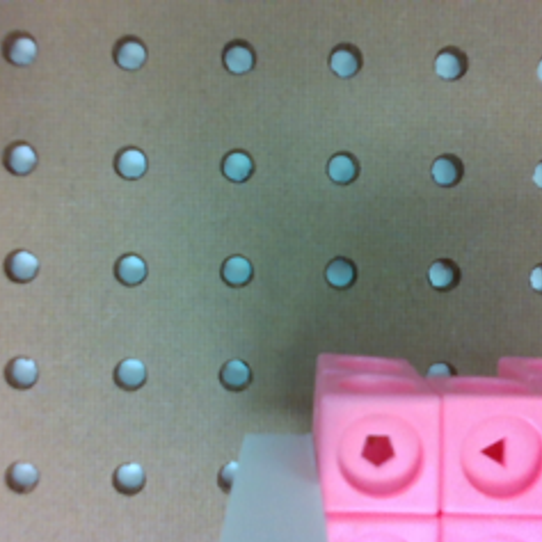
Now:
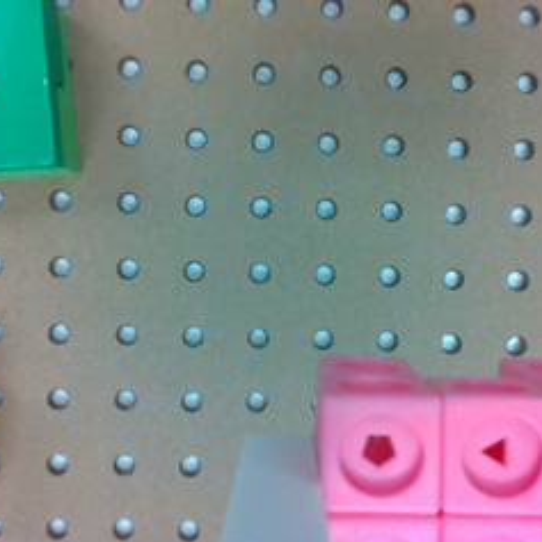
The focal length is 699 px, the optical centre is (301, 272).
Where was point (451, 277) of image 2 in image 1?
[541, 276]
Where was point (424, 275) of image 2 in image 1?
[498, 273]
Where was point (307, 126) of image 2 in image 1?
[311, 35]
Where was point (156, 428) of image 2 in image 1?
[72, 522]
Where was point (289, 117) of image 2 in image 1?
[282, 20]
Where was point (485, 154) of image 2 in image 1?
out of view
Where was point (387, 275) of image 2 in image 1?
[439, 274]
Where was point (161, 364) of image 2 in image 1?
[78, 420]
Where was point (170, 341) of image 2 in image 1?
[93, 383]
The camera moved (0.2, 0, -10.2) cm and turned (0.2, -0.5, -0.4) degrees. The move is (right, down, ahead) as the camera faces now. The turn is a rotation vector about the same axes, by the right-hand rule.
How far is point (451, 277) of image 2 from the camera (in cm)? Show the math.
In image 1: (541, 276)
Lens distortion: small
Corrected for the turn = (541, 276) rotated by (-0.2, 0.5, 0.4) degrees = (548, 280)
Shift in x = 548 - 451 = 97 px
Pixels from centre = 548 - 301 = 247 px
Depth = (focal length * move right - pixels from centre * move ahead) / shift = (699 * 0.2 - 247 * (-10.2)) / 97 = (139.8 - (-2519.4)) / 97 = 2659.2 / 97 = 27.4 cm
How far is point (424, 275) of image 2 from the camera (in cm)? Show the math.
In image 1: (498, 273)
Lens distortion: small
Corrected for the turn = (498, 273) rotated by (-0.2, 0.5, 0.4) degrees = (505, 277)
Shift in x = 505 - 424 = 81 px
Pixels from centre = 505 - 301 = 204 px
Depth = (focal length * move right - pixels from centre * move ahead) / shift = (699 * 0.2 - 204 * (-10.2)) / 81 = (139.8 - (-2080.8)) / 81 = 2220.6 / 81 = 27.4 cm
